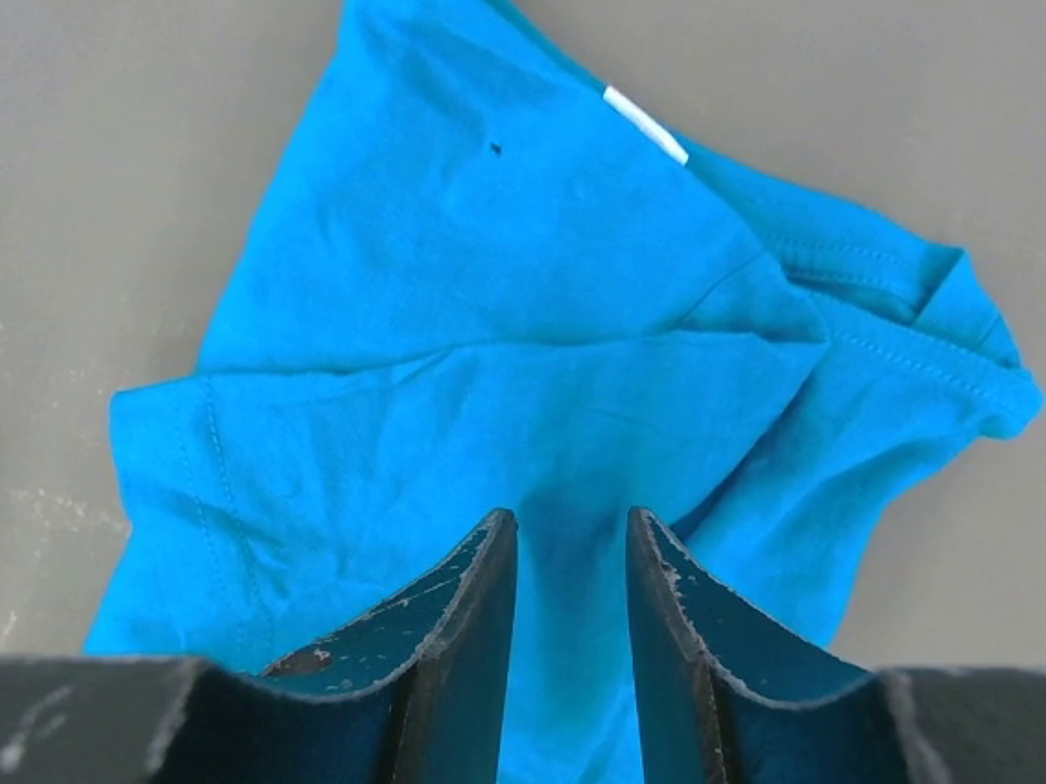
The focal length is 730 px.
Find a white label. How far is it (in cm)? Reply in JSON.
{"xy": [615, 98], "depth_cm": 18.0}
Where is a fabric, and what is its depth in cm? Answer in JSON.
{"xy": [491, 305], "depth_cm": 18.3}
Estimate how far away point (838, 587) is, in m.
0.193
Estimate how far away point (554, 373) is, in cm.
18.0
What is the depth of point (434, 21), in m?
0.173
